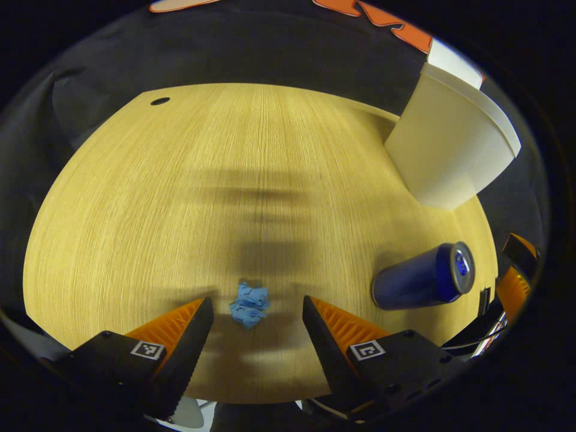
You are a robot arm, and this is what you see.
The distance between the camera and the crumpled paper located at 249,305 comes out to 15.8cm.
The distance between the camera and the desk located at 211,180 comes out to 23.2cm.
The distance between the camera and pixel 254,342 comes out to 14.8cm.
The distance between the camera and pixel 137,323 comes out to 12.2cm.
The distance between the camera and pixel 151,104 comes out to 32.0cm.
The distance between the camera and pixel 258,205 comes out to 22.7cm.
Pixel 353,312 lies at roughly 18.3cm from the camera.
